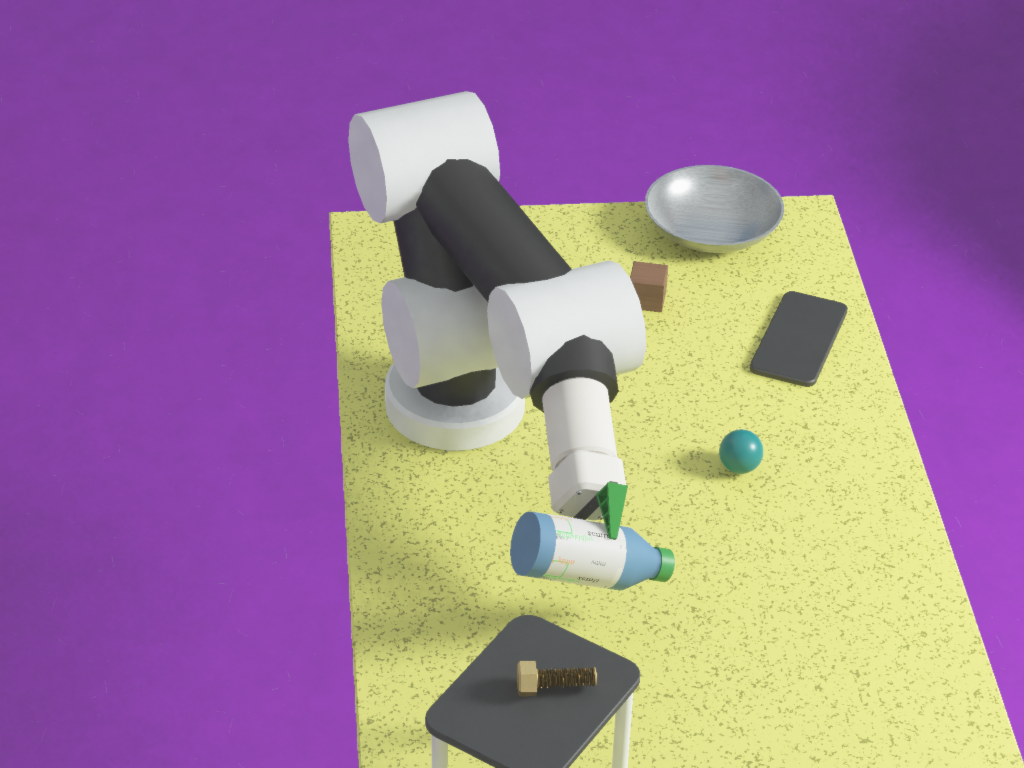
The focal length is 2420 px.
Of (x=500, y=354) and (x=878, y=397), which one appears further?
(x=878, y=397)

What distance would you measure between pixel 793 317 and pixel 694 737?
59.3cm

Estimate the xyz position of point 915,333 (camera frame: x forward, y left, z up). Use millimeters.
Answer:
(3825, -639, 80)

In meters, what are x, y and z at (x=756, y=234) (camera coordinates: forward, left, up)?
(2.611, -0.264, 0.162)

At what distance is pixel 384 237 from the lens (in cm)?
260.7

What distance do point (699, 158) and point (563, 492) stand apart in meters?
2.16

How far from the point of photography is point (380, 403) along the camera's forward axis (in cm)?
239.1

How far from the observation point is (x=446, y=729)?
188.1cm

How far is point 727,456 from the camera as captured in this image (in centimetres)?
229.8

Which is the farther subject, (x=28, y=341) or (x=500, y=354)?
(x=28, y=341)

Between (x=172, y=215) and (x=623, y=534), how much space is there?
2.09 m

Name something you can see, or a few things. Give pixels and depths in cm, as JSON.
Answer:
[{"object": "ball", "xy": [741, 451], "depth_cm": 229.2}, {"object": "block", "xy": [650, 284], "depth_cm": 249.3}]

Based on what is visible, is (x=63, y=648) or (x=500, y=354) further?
(x=63, y=648)

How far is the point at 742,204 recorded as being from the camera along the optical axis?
265.3cm

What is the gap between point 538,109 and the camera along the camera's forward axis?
430.5 cm

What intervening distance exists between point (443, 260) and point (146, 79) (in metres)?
2.21

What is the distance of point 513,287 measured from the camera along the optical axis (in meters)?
2.19

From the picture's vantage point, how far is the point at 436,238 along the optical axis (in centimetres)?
226.2
